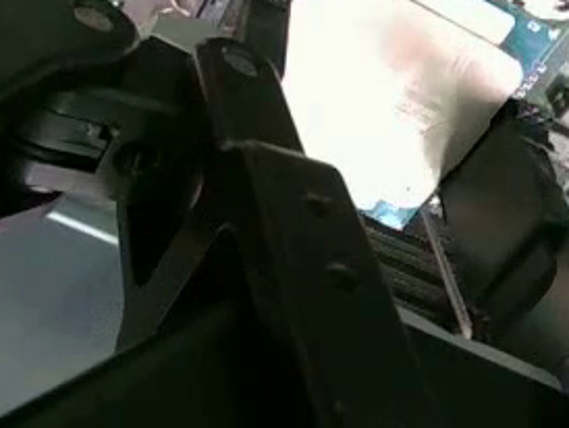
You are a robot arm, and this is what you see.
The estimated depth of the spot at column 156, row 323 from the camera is 9.7 cm.
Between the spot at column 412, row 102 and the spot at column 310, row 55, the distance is 2.1 cm.
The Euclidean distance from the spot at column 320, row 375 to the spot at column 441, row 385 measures 2.1 cm.
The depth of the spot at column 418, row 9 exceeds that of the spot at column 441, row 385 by 5.2 cm.
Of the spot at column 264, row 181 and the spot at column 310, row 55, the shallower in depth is the spot at column 264, row 181.
